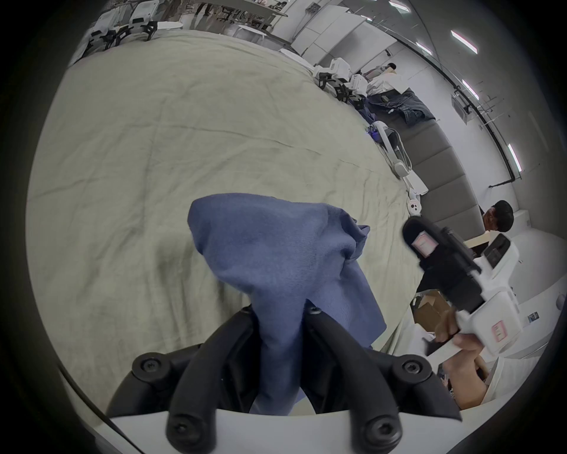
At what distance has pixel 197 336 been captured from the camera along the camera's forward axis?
0.109 meters

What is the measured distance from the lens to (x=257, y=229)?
0.307 feet

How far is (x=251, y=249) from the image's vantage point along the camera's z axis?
91 mm

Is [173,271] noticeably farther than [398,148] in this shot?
No

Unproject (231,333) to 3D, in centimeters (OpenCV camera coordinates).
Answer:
(-2.5, 5.1, 6.8)

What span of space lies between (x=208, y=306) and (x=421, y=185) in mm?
1000

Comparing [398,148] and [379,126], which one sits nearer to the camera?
[379,126]

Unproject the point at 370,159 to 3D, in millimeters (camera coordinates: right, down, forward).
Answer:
(293, -230, 488)

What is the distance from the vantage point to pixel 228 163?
184 mm

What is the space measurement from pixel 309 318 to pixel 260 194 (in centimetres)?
15.0

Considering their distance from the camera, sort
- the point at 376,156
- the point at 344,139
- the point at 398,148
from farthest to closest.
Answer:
the point at 398,148
the point at 376,156
the point at 344,139

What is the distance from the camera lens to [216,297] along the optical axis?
13.2 cm

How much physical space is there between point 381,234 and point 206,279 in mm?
367

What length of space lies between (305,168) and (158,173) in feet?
0.691

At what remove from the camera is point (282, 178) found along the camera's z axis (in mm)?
224

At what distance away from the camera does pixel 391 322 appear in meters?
0.271

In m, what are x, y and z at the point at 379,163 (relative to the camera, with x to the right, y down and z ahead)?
(0.363, -0.244, 0.539)

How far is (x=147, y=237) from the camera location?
0.375ft

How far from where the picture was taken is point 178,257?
0.411 ft

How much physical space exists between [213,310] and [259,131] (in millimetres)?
247

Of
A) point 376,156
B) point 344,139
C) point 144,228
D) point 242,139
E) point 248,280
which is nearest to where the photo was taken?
point 248,280

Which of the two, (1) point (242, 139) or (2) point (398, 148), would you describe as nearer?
(1) point (242, 139)

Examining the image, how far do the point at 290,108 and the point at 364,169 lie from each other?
0.257 m
